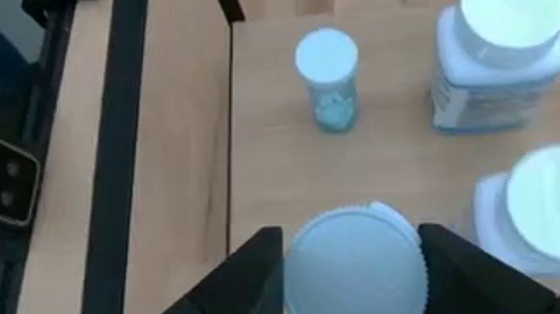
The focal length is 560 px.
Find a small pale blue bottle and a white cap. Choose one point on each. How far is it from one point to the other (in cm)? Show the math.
Small pale blue bottle: pixel (328, 56), depth ≈ 23.5 cm
White cap: pixel (354, 263), depth ≈ 9.9 cm
Offset across the image ≈ 6.0 cm
Depth offset = 23.5 - 9.9 = 13.6 cm
Total distance = sqrt(offset across the image^2 + depth offset^2) = sqrt(6.0^2 + 13.6^2) = 14.9 cm
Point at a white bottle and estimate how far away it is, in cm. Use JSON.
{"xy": [500, 30], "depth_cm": 20.4}
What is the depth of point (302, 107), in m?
0.29
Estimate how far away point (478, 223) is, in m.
0.21
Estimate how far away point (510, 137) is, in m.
0.28
